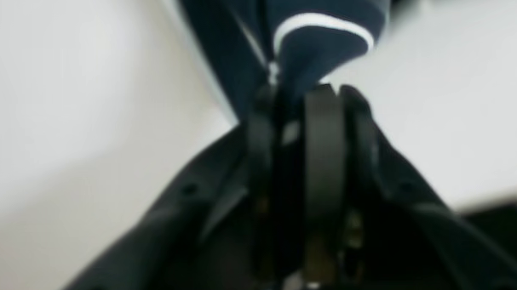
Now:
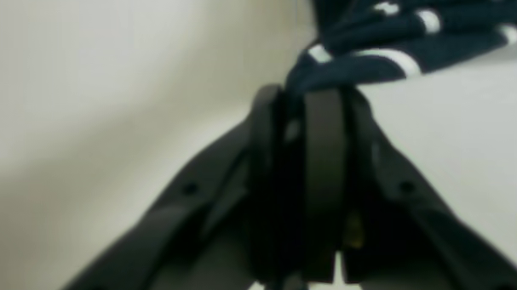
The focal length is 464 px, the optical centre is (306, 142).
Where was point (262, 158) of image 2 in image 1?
on the gripper
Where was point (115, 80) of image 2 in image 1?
out of view
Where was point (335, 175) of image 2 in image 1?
on the gripper
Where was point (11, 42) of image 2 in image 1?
out of view
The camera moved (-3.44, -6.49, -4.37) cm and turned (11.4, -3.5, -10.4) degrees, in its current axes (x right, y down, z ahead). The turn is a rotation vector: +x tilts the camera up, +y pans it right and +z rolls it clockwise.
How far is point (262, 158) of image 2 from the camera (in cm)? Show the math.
Match in image 1: it moves with the camera, so can't triangulate
Estimated depth ≈ 9.2 cm
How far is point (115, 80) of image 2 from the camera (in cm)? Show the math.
Match in image 1: out of view, so can't triangulate
Estimated depth ≈ 26.2 cm
